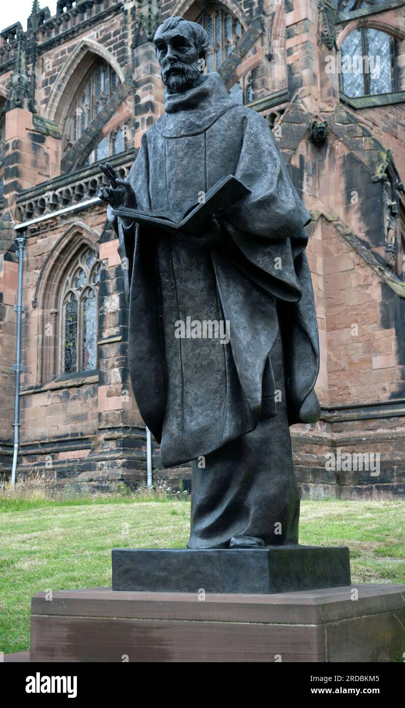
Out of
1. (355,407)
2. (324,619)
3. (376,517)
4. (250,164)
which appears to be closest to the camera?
(324,619)

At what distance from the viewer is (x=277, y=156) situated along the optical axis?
3.86 metres

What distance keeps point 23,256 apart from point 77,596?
20698 mm

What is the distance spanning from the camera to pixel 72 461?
20406 millimetres

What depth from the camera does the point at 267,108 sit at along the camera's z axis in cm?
1775

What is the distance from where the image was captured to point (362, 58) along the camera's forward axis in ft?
69.9

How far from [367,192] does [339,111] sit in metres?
1.74

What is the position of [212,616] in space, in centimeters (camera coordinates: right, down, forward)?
(3, 91, 308)

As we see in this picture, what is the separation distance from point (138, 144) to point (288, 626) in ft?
60.0

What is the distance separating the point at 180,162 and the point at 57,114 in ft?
83.7

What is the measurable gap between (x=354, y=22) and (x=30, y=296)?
34.3 feet

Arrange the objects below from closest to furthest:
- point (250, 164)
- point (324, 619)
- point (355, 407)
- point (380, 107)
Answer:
point (324, 619) → point (250, 164) → point (355, 407) → point (380, 107)

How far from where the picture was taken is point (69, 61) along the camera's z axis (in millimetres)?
27812

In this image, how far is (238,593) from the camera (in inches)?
128

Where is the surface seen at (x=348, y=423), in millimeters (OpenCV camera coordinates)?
(2659, 1269, 16172)

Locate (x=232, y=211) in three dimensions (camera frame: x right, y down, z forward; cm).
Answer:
(12, -58, 363)

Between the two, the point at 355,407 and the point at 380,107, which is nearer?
the point at 355,407

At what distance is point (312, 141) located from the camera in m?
17.3

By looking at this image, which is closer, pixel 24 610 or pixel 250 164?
pixel 250 164

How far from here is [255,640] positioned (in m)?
2.98

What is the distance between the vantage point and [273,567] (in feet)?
10.7

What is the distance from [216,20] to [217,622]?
2371cm

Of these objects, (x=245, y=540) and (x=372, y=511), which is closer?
(x=245, y=540)
